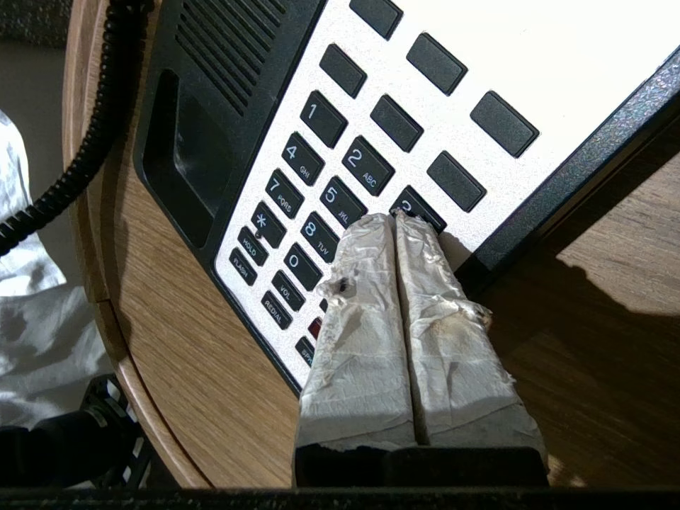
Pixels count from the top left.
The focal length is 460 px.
When the spot at pixel (x=139, y=154) and the spot at pixel (x=445, y=251) are compared by distance to the camera, the closer is the spot at pixel (x=445, y=251).
Looking at the spot at pixel (x=542, y=161) and the spot at pixel (x=251, y=280), what sits nearer the lens is the spot at pixel (x=542, y=161).
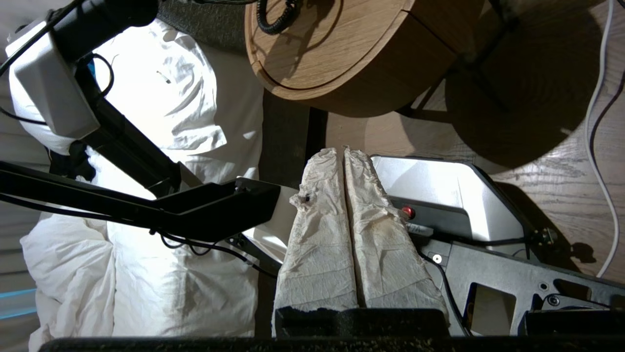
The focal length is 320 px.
When the spot at pixel (x=325, y=134) and the spot at pixel (x=428, y=108) are compared by distance to the camera, the closer is the spot at pixel (x=428, y=108).
Looking at the spot at pixel (x=48, y=77) and the spot at pixel (x=253, y=284), what sits nearer the lens is the spot at pixel (x=48, y=77).
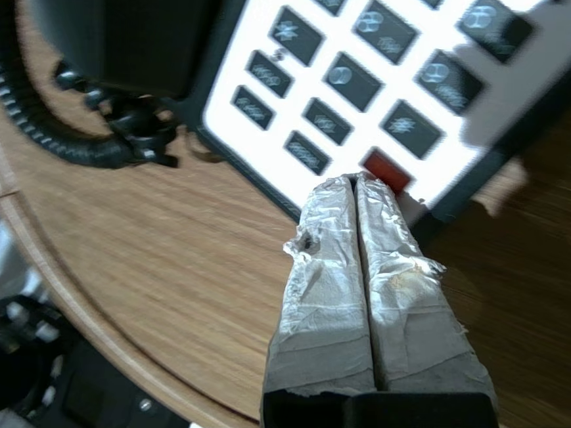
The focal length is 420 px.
When the spot at pixel (x=505, y=196) and the spot at pixel (x=68, y=331) are compared by distance to the camera, the closer is the spot at pixel (x=505, y=196).
Looking at the spot at pixel (x=30, y=148) and the spot at pixel (x=497, y=303), what sits nearer the lens is the spot at pixel (x=497, y=303).
